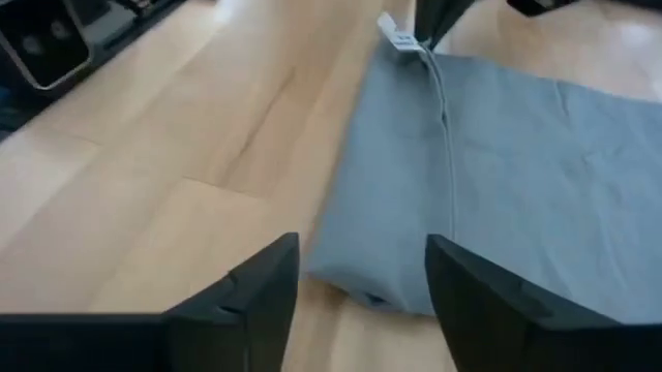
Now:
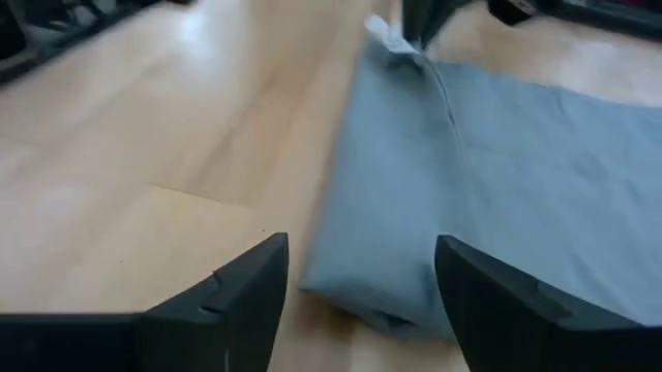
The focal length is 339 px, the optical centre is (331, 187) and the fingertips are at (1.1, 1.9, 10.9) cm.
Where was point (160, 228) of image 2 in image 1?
[194, 218]
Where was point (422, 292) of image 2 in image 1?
[399, 277]
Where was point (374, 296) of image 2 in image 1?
[361, 278]
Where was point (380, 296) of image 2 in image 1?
[365, 279]
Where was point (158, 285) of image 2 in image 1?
[190, 276]
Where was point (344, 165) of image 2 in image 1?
[350, 163]
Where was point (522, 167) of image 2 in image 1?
[510, 165]
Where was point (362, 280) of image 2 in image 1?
[356, 267]
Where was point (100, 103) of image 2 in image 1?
[146, 104]
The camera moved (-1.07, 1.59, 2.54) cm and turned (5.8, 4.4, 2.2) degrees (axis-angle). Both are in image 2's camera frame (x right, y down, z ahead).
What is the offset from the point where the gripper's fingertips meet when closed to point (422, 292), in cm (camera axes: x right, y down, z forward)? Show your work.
Match in image 1: (399, 277)
Lens distortion: small
Corrected for the turn = (399, 277) rotated by (-5.8, -4.4, -2.2) degrees = (378, 311)
Parallax in x = 378 − 422 = -44 px
Pixels from centre = 378 − 331 = 47 px
Depth = (focal length × move right − pixels from centre × move ahead) / parallax = (339 × (-1.07) − 47 × 2.54) / (-44) = (-362.73 − 119.38) / (-44) = -482.11 / (-44) = 11.0 cm
Right of the camera = (x − centre x) × depth / focal length = (422 − 331) × 11.0 / 339 = 3.0 cm
Down from the camera = (y − centre y) × depth / focal length = (292 − 187) × 11.0 / 339 = 3.4 cm
From the fingertips = (right, down, depth) − fingertips = (3.0, 3.4, 11.0) − (1.1, 1.9, 10.9) = (1.9, 1.5, 0.1) cm
Would closing now pinch that exact spot? maybe
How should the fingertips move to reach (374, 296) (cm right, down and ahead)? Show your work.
Match in image 1: (361, 278)
Lens distortion: small
Corrected for the turn = (361, 278) rotated by (-5.8, -4.4, -2.2) degrees = (340, 315)
Parallax in x = 340 − 374 = -34 px
Pixels from centre = 340 − 331 = 9 px
Depth = (focal length × move right − pixels from centre × move ahead) / parallax = (339 × (-1.07) − 9 × 2.54) / (-34) = (-362.73 − 22.86) / (-34) = -385.59 / (-34) = 11.3 cm
Right of the camera = (x − centre x) × depth / focal length = (374 − 331) × 11.3 / 339 = 1.4 cm
Down from the camera = (y − centre y) × depth / focal length = (296 − 187) × 11.3 / 339 = 3.6 cm
From the fingertips = (right, down, depth) − fingertips = (1.4, 3.6, 11.3) − (1.1, 1.9, 10.9) = (0.3, 1.7, 0.4) cm
Would closing now pinch that exact spot? no
